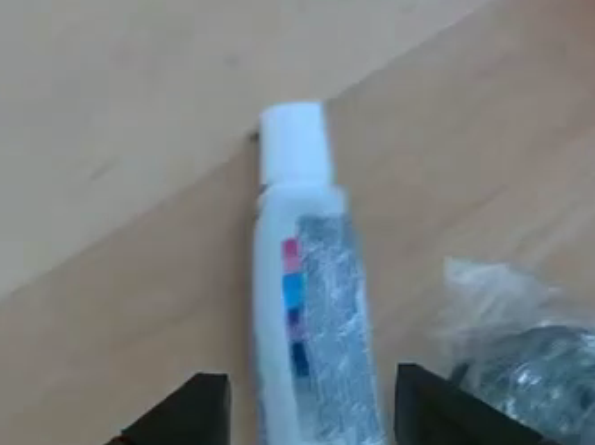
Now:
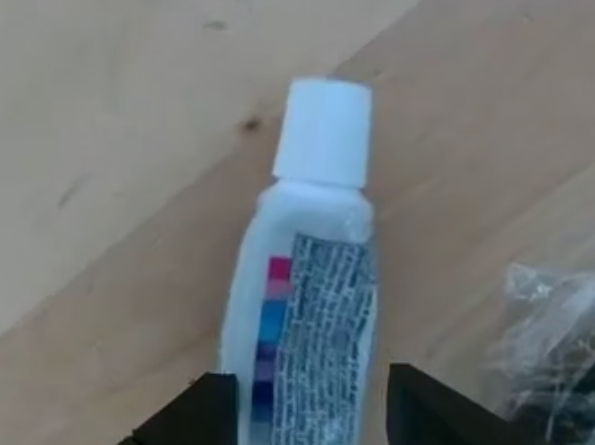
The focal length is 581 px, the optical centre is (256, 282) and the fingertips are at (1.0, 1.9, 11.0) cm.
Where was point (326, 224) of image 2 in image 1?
[318, 206]
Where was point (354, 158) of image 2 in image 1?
[321, 158]
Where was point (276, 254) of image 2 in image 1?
[285, 237]
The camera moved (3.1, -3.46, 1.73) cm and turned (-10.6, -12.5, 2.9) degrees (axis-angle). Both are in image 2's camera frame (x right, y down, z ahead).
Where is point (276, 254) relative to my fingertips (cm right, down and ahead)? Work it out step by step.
Match in image 1: (285, 237)
Lens distortion: small
With the camera's turn undone = (285, 237) rotated by (10.6, 12.5, -2.9) degrees = (414, 117)
Shift in x = 414 − 276 = 138 px
Pixels from centre = 414 − 256 = 158 px
Depth = (focal length × move right − pixels from centre × move ahead) / shift = (581 × 3.1 − 158 × 1.73) / 138 = (1801.1 − 273.34) / 138 = 1527.76 / 138 = 11.1 cm
Right of the camera = (x − centre x) × depth / focal length = (276 − 256) × 11.1 / 581 = 0.4 cm
Down from the camera = (y − centre y) × depth / focal length = (254 − 282) × 11.1 / 581 = -0.5 cm
From the fingertips = (right, down, depth) − fingertips = (0.4, -0.5, 11.1) − (1.0, 1.9, 11.0) = (-0.6, -2.4, 0.1) cm
Would the fingertips close on that exact spot? no
